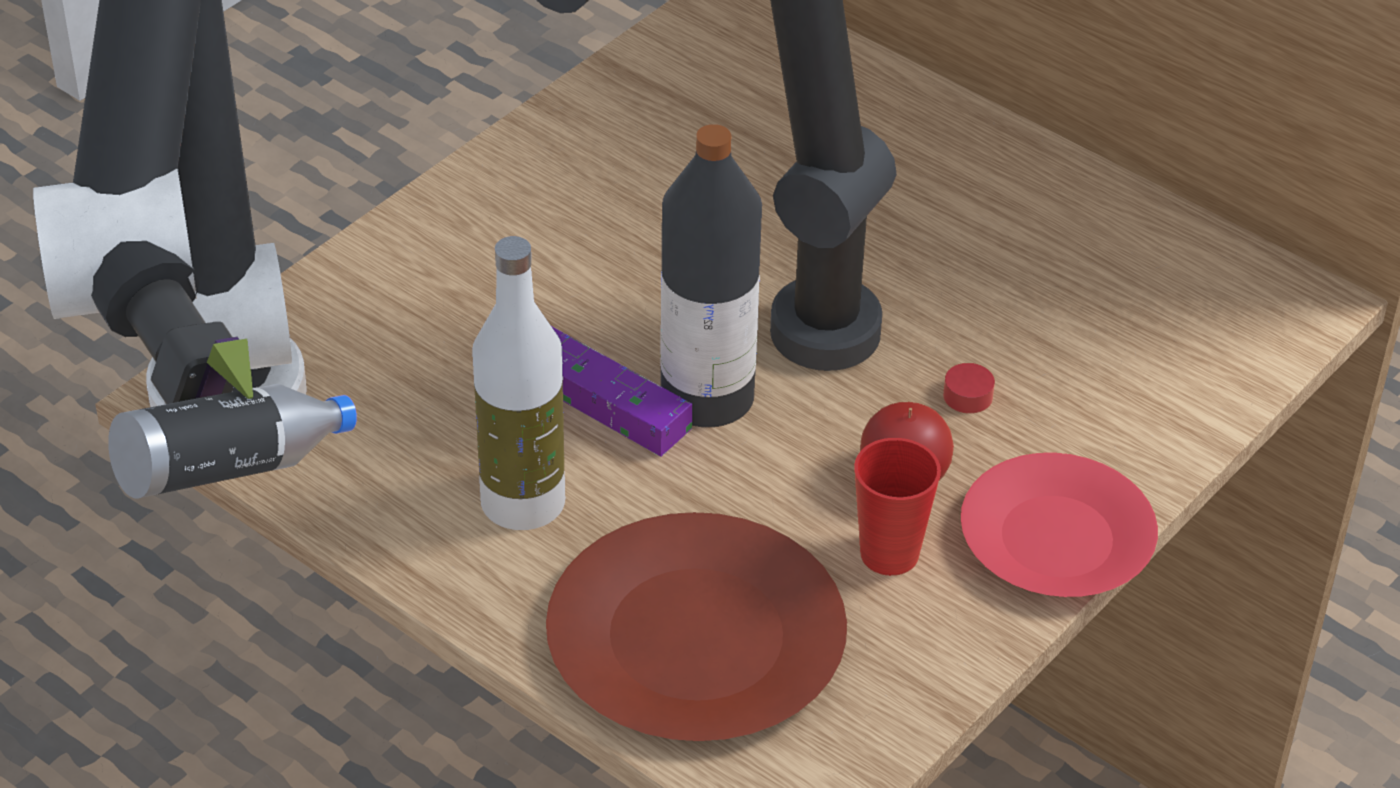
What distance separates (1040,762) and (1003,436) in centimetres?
95.6

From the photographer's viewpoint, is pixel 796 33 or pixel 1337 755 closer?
pixel 796 33

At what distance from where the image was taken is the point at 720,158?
2.439 metres

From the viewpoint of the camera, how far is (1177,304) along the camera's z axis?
2756 millimetres

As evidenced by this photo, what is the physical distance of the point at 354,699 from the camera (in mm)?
3529

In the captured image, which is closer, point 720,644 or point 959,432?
point 720,644

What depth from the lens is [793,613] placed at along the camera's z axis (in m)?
2.455

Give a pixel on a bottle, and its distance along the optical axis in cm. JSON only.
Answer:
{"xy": [710, 283], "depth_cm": 250.0}

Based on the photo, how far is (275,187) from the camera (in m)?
4.222

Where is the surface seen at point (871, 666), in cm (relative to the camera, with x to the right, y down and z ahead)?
(14.6, 23.2, 242.4)

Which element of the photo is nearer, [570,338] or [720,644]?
[720,644]

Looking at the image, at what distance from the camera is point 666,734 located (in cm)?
234.5

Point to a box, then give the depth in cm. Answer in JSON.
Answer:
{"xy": [622, 398], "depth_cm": 260.2}

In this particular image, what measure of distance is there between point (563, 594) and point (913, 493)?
31.9 centimetres

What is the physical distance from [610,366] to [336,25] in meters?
2.015

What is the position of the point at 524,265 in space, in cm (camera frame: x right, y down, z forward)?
(-14.5, -10.6, 234.5)

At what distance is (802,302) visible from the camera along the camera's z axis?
266.3 cm

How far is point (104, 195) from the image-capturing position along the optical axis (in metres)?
2.349

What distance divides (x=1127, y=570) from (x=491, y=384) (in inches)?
22.74
